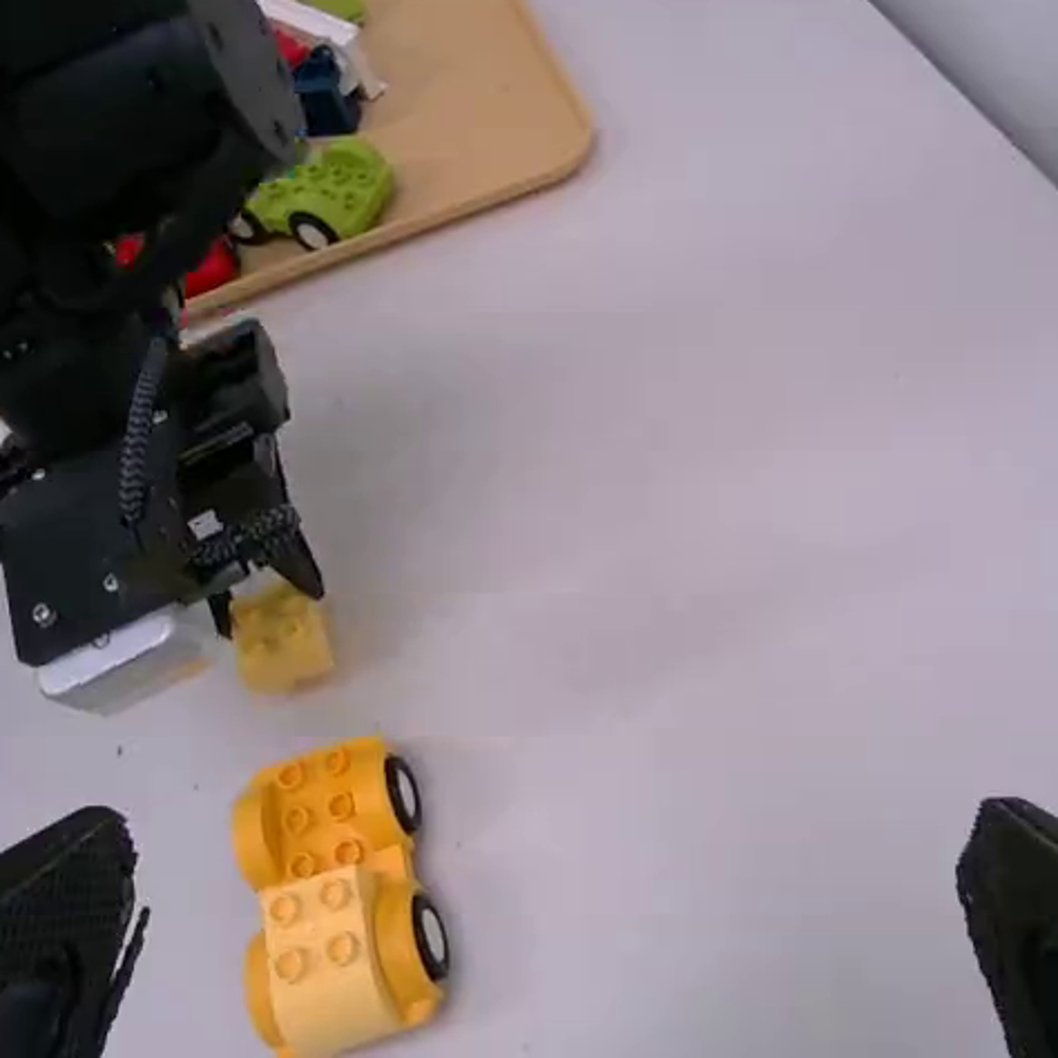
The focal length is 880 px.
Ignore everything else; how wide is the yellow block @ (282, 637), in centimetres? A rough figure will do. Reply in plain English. 4 cm wide.
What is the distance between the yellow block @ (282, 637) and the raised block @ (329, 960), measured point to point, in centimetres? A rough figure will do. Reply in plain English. The distance is about 12 cm.
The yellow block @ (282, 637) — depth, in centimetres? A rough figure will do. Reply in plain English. That's 33 cm.
